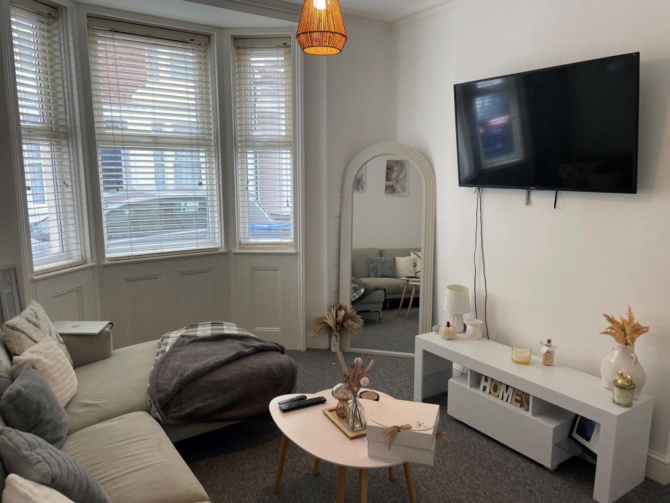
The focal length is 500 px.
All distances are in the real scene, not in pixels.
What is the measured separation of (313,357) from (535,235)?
2.01 metres

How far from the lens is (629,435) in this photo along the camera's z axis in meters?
2.30

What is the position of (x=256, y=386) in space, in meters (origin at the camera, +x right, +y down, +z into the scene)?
(-0.43, 0.73, 2.72)

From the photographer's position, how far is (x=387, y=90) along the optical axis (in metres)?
4.27

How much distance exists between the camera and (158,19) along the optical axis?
12.2 ft

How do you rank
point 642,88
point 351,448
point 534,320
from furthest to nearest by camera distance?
point 534,320, point 642,88, point 351,448

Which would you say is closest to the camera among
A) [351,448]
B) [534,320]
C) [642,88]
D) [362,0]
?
[351,448]

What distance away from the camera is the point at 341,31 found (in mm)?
1961

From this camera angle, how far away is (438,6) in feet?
12.3

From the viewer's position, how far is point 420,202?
4000mm

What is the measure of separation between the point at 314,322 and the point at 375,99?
1.95 metres

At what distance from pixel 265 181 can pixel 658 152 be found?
109 inches

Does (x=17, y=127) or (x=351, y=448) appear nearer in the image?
(x=351, y=448)

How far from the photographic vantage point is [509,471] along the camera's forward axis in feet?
8.39

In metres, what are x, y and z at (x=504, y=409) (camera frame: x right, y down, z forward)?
(0.93, 0.86, 2.74)

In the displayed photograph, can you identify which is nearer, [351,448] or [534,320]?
[351,448]

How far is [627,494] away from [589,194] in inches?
58.2

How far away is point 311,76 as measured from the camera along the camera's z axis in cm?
398

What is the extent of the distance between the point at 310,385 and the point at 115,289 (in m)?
1.65

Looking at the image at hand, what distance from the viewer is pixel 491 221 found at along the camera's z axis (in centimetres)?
321

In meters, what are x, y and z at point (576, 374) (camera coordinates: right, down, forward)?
(1.28, 0.65, 2.65)

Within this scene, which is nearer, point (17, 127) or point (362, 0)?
point (17, 127)

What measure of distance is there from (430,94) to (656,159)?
6.28ft
